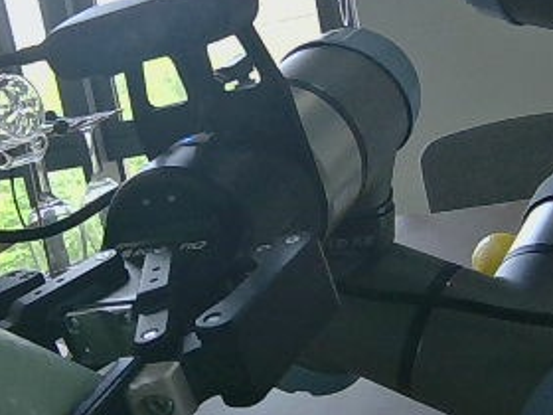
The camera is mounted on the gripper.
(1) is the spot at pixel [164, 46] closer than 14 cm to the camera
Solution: No
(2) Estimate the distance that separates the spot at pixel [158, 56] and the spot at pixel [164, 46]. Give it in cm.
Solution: approx 0.5 cm
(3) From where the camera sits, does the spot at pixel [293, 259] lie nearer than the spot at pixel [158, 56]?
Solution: Yes
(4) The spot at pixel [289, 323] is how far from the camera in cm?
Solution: Maybe 26.1 cm.
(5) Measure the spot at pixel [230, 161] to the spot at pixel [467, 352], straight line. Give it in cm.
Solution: About 13.5 cm apart.
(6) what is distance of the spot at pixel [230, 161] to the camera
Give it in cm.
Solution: Estimated at 31.6 cm.
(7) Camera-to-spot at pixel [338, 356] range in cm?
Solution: 40.9 cm or so.
